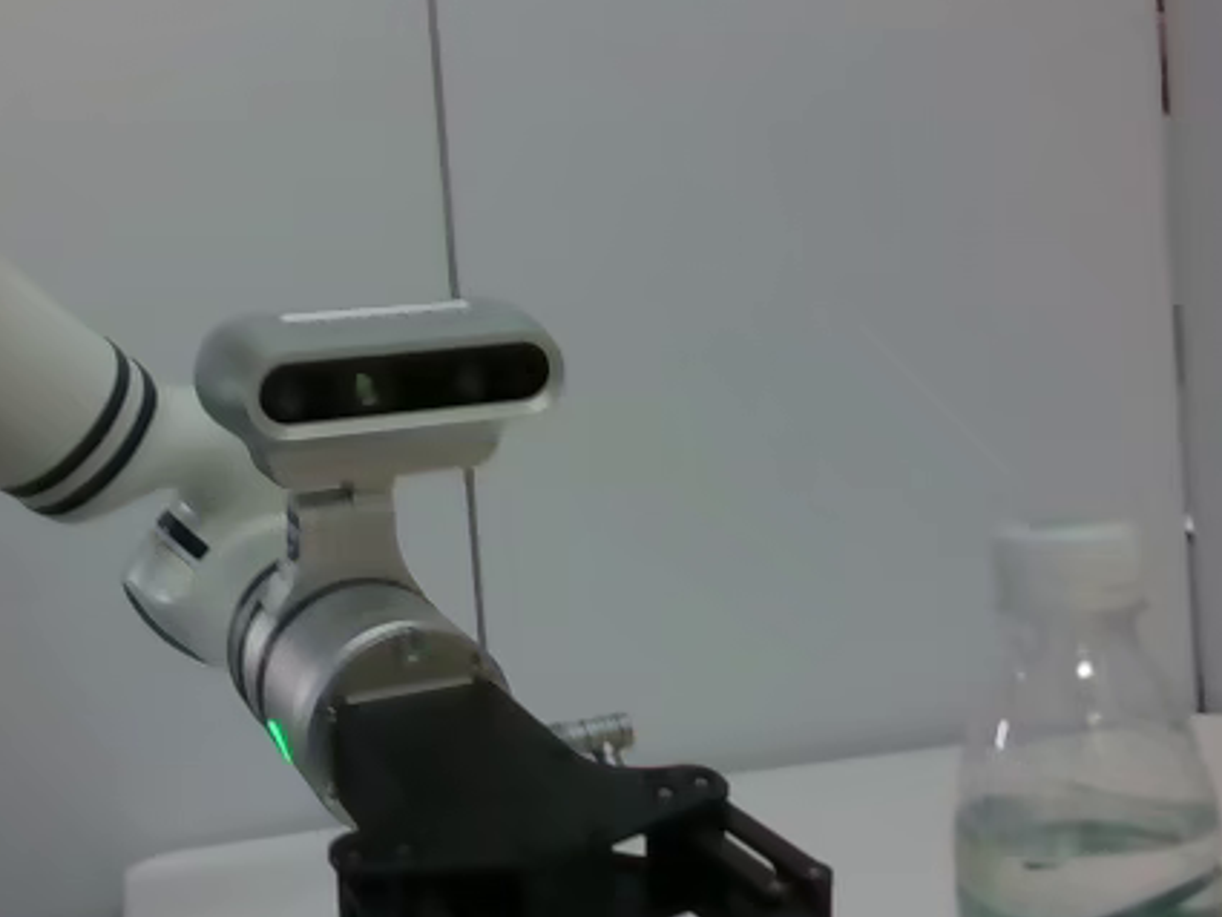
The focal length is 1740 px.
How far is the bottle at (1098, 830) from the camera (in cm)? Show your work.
True span ≈ 5.8 cm
Edge pixels: (956, 838), (1220, 824)
Span in the image = √((1220 − 956)² + (838 − 824)²) = 264 px
Depth = focal length × true span ÷ span in the image = 1740 × 5.8 ÷ 264 = 38.2 cm
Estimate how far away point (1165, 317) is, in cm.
96.8
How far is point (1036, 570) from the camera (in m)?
0.404
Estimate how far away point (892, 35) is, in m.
0.916
